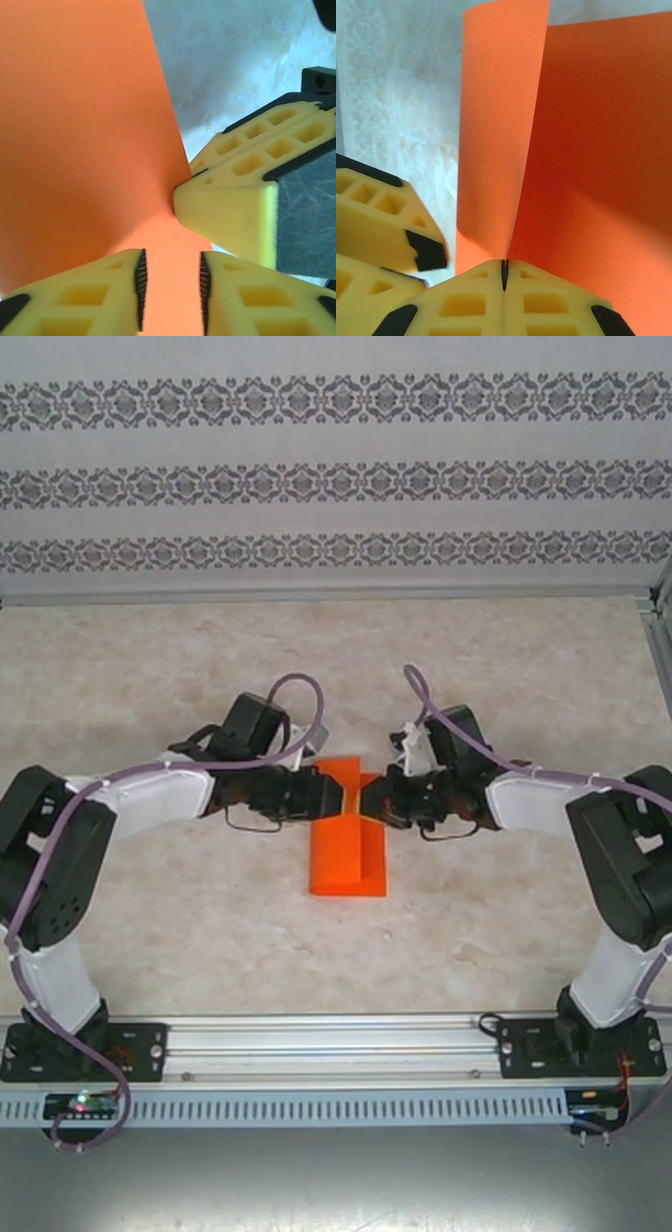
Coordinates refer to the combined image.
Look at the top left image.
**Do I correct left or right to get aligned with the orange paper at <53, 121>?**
left

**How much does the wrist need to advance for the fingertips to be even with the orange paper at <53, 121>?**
1.6 cm

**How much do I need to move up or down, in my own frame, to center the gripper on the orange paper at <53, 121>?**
up by 4.1 cm

